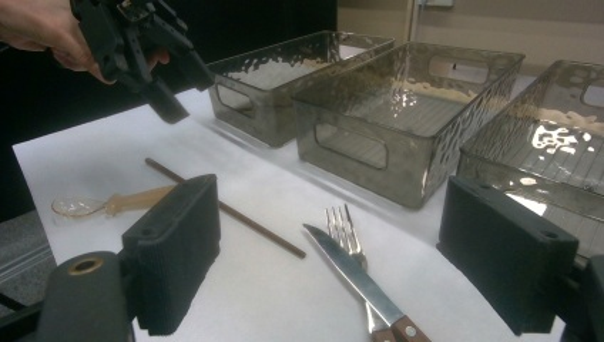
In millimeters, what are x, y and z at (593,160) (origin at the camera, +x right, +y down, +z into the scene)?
(303, -11, 320)

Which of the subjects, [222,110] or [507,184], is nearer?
[507,184]

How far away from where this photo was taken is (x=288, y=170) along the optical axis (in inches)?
13.68

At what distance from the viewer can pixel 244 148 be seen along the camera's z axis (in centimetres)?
39.4

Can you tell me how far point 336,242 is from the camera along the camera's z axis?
0.246 metres

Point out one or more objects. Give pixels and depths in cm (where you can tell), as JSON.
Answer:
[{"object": "knife", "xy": [356, 274], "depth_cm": 22.1}, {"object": "chopstick", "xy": [222, 207]}, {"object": "fork", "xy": [345, 225], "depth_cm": 27.2}]

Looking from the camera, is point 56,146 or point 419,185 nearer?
point 419,185

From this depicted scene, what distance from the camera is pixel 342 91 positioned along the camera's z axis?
383 mm

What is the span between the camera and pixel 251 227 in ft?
0.916

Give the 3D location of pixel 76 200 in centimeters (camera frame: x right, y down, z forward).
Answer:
(-24.1, 3.1, 32.9)

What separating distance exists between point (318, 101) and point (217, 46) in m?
1.021

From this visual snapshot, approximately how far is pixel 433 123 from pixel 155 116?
41.5 cm

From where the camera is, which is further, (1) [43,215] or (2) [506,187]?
(1) [43,215]

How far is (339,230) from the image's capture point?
26.8 cm

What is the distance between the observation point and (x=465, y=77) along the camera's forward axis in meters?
0.437

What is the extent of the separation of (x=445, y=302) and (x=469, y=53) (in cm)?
35.2

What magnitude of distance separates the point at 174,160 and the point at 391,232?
0.270 metres

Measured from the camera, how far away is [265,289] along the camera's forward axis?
22.6cm
